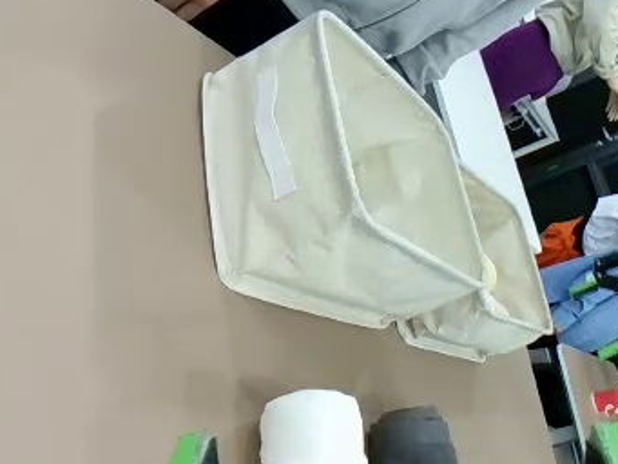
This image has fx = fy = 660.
lens-to-surface at x=453, y=336 distance ... 78 cm
farthest of the surface at x=35, y=211 and the surface at x=377, y=452 ... The surface at x=377, y=452
viewer distance to the surface at x=582, y=370 ... 206 cm
Distance (the surface at x=35, y=211, the surface at x=334, y=437) ... 26 cm
